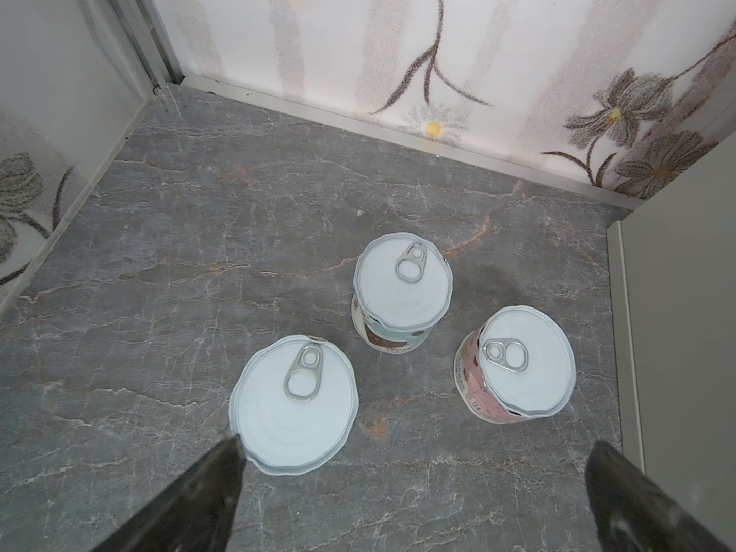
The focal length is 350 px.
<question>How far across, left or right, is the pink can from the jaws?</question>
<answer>right: 7.4 cm</answer>
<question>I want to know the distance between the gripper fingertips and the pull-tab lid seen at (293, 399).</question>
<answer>13.9 cm</answer>
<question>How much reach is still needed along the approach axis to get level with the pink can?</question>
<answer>12.7 cm</answer>
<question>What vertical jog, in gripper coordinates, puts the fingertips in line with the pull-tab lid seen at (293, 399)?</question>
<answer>down: 7.9 cm</answer>
